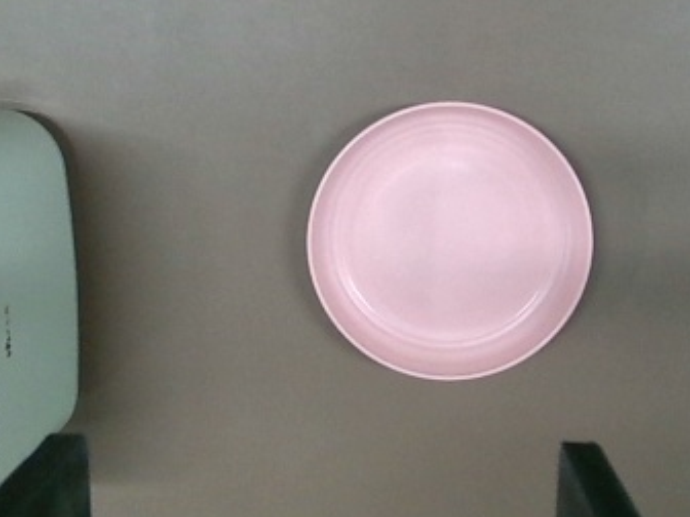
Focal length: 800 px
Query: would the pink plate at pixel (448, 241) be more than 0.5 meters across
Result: no
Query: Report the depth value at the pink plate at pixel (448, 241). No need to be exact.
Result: 58 centimeters from the camera.
